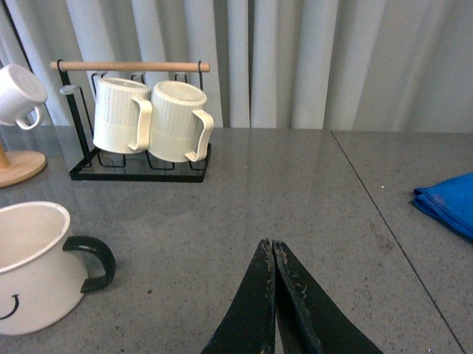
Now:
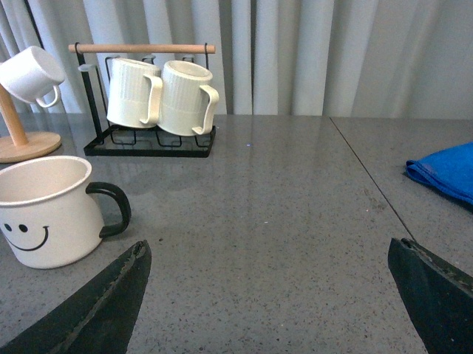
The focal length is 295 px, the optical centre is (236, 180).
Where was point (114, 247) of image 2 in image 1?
[97, 302]
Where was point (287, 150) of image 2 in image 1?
[287, 172]
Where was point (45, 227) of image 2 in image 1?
[15, 296]
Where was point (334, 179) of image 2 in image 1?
[337, 210]
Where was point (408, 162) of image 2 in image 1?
[416, 191]
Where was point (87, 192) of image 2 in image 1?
[64, 249]
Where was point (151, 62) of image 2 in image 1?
[141, 79]
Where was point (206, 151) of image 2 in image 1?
[201, 176]
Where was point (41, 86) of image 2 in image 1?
[21, 108]
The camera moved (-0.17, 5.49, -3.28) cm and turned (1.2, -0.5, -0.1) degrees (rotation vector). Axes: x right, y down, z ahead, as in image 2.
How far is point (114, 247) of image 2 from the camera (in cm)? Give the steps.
Match in image 1: (97, 302)
Lens distortion: small
Corrected for the turn = (97, 302) rotated by (-1.2, 0.5, 0.1) degrees = (99, 309)
Shift in y = 309 - 247 = 62 px
Pixels from centre = 309 - 180 = 129 px
Depth = (focal length · move down - pixels from centre · move ahead) / shift = (295 · 5.49 - 129 · (-3.28)) / 62 = (1619.55 - (-423.12)) / 62 = 2042.67 / 62 = 32.9 cm
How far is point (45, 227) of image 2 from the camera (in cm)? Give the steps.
Match in image 1: (15, 296)
Lens distortion: small
Corrected for the turn = (15, 296) rotated by (-1.2, 0.5, 0.1) degrees = (17, 302)
Shift in y = 302 - 227 = 75 px
Pixels from centre = 302 - 180 = 122 px
Depth = (focal length · move down - pixels from centre · move ahead) / shift = (295 · 5.49 - 122 · (-3.28)) / 75 = (1619.55 - (-400.16)) / 75 = 2019.71 / 75 = 26.9 cm
